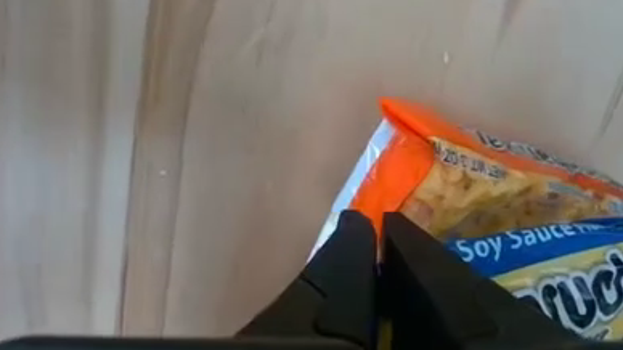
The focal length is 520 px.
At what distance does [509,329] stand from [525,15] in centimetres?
12.5

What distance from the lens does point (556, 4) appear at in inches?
6.30

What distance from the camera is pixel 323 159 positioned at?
146 mm

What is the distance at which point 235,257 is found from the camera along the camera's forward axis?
0.481 ft

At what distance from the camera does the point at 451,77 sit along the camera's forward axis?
15.3 cm

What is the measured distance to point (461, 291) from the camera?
7.0 cm

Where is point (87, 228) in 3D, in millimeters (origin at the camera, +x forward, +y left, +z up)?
(123, 52, -12)

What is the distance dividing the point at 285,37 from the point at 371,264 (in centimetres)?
6.5

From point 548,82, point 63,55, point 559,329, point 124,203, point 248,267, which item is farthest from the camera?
point 548,82

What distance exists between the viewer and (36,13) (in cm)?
9.9

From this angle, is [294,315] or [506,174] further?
[506,174]

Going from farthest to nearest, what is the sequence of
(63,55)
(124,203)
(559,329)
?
1. (124,203)
2. (63,55)
3. (559,329)

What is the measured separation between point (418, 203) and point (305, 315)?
65 mm

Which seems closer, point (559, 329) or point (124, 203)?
point (559, 329)

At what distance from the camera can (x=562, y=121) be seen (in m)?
0.188

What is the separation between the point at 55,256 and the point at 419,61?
105 millimetres

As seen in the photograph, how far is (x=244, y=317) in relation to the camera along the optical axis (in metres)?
0.159

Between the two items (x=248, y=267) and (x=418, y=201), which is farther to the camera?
(x=248, y=267)

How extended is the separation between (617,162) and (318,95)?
0.513 feet

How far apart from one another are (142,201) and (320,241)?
5.3 cm

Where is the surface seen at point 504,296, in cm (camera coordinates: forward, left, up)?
(6.9, -2.6, -1.6)

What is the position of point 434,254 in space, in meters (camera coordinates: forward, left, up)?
(0.083, -0.020, -0.013)

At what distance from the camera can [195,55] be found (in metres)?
0.116
